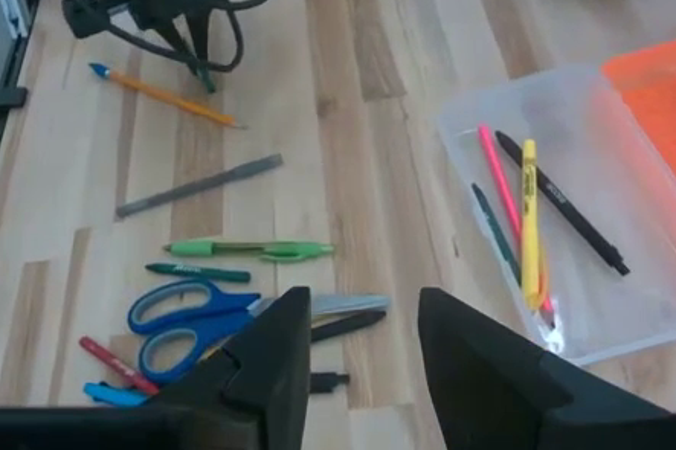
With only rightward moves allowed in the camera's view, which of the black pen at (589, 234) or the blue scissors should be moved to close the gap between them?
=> the blue scissors
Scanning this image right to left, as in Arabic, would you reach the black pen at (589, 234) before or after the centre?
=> before
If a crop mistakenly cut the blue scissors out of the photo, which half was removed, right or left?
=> left
